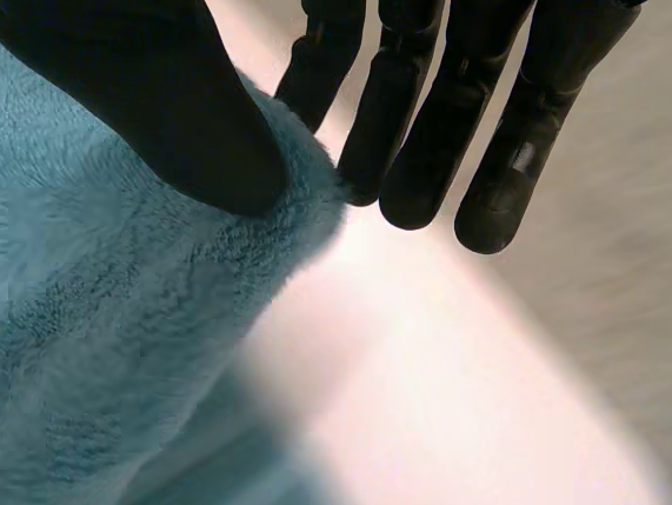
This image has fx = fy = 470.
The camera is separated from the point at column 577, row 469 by 486 mm.
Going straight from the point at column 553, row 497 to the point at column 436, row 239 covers 288 mm.
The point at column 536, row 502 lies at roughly 441 mm from the camera.
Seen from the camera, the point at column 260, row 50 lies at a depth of 606 mm.
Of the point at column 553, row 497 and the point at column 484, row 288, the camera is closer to the point at column 553, row 497.
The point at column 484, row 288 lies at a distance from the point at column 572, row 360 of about 148 mm.
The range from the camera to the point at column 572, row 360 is 568 mm.
